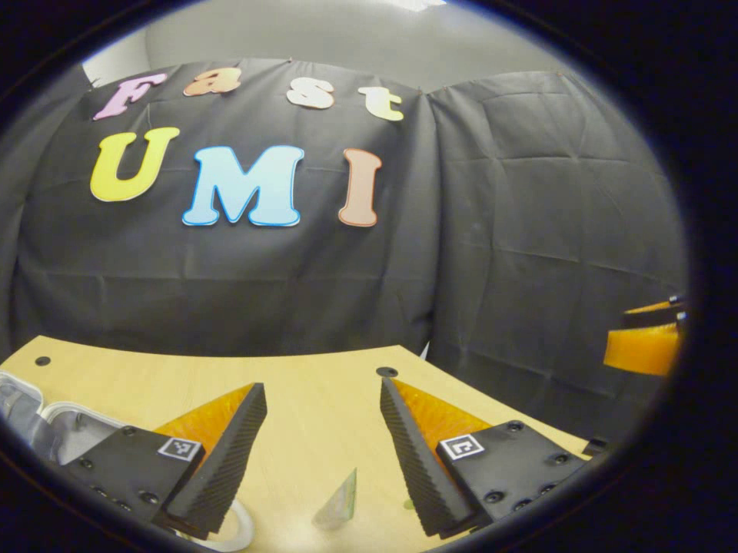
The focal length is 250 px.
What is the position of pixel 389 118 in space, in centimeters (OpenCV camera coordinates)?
(14.6, -88.8, 99.2)

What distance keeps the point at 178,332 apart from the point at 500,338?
1133 mm

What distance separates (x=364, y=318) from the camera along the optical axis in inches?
37.74

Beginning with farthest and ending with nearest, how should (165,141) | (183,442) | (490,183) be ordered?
(490,183), (165,141), (183,442)

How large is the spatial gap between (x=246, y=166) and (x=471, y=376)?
3.872ft

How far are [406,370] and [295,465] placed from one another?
16.90 inches

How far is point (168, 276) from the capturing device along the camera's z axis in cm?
60.0

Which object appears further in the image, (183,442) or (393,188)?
(393,188)

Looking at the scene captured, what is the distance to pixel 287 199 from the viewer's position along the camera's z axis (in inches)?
31.19

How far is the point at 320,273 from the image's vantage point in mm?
873

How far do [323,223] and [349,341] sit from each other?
0.53 m

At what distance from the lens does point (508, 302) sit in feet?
2.74

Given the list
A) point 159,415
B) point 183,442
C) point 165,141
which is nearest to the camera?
point 183,442

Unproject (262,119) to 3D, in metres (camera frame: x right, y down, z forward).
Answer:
(-0.382, -0.721, 0.720)

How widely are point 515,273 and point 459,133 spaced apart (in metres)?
0.81

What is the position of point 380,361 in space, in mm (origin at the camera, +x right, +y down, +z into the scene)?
(41, 274, 668)

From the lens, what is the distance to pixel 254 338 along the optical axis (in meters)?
0.76

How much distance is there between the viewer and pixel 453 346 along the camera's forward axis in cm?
85.0

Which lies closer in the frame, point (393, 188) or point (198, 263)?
point (198, 263)

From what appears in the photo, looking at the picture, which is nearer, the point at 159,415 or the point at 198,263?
the point at 159,415

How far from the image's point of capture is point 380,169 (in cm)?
99.1

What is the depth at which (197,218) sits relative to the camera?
0.65 metres

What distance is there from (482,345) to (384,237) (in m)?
0.62
